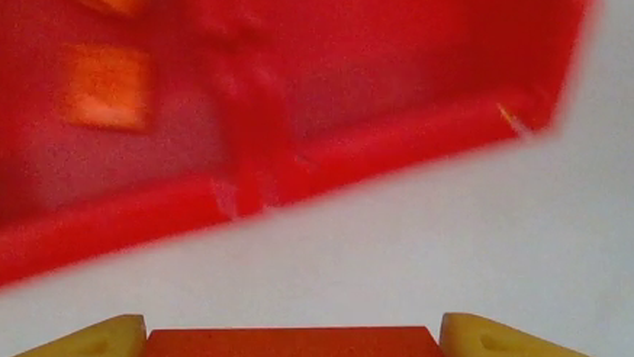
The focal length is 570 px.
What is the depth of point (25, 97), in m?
0.241
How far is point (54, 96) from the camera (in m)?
0.242
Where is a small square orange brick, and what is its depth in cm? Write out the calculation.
Position in the image: (106, 76)
Endpoints: (67, 86), (150, 88)
Size in pixels = sqrt((150 - 67)^2 + (88 - 86)^2) = 83 px
True size: about 3.5 cm
Depth = focal length * true size / size in pixels = 570 * 3.5 / 83 = 24.0 cm
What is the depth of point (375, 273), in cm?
24.8
